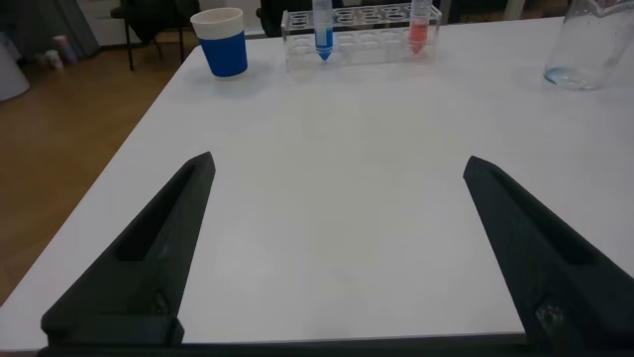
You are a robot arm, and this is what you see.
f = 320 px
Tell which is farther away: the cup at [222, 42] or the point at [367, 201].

The cup at [222, 42], by depth.

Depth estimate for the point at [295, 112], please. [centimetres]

Around 42.2 centimetres.

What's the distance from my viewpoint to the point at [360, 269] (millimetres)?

The camera is 250 millimetres from the point at [360, 269].

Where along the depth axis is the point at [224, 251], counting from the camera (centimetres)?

I'd say 27.1 centimetres.

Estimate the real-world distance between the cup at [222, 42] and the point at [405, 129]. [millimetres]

Looks like 291 millimetres.

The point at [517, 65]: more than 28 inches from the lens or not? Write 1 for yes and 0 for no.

0

